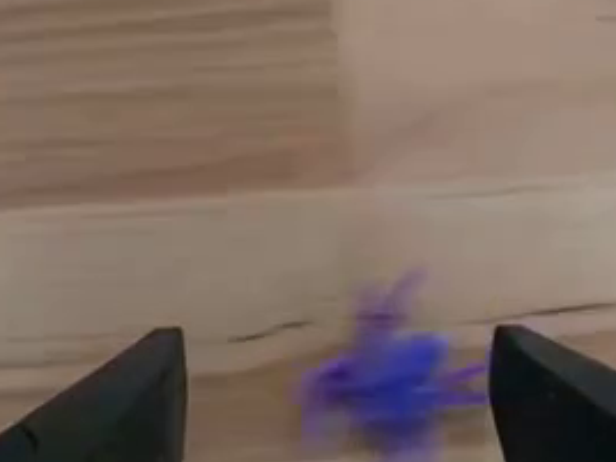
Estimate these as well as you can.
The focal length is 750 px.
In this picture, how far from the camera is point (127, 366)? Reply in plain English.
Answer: In this image, the depth of point (127, 366) is roughly 8.8 centimetres.
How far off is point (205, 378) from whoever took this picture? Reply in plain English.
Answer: Measured from the camera, point (205, 378) is 11.8 centimetres away.
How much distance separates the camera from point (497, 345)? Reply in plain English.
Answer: Looking through the camera, point (497, 345) is about 10.5 centimetres away.
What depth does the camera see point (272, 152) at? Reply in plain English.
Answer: The estimated depth of point (272, 152) from the camera is 11.4 centimetres.
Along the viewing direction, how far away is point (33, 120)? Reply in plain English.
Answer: Relative to the camera, point (33, 120) sits at a depth of 11.0 centimetres.
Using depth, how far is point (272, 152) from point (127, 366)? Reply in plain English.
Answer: The distance separating point (272, 152) and point (127, 366) is roughly 4.2 centimetres.
